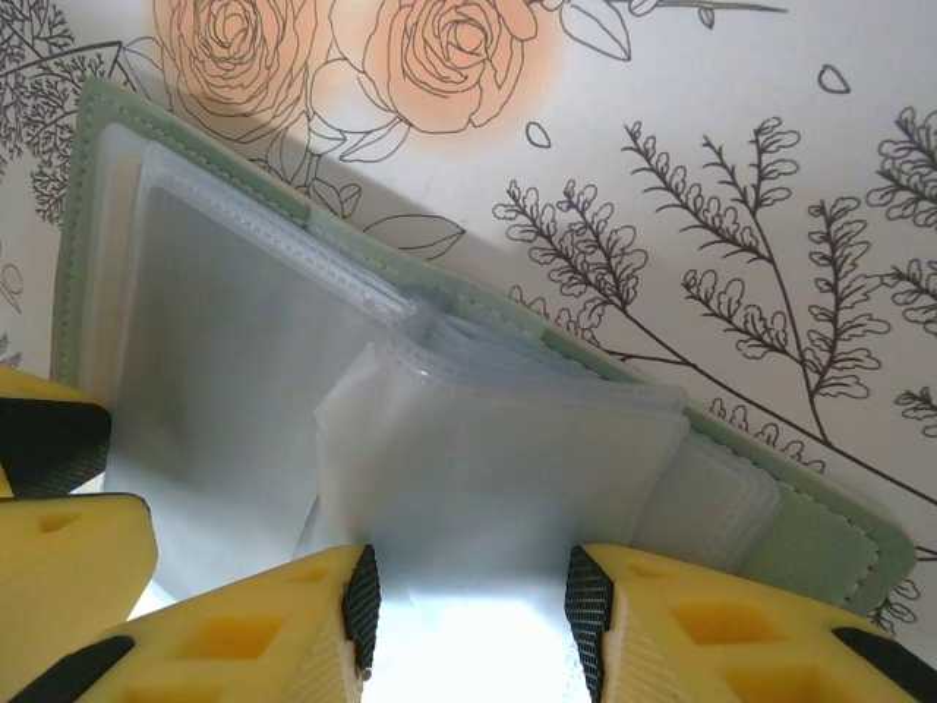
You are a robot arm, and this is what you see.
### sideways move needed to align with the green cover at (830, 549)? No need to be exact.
5 cm to the right.

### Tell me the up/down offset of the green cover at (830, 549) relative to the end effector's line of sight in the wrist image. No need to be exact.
1 cm up.

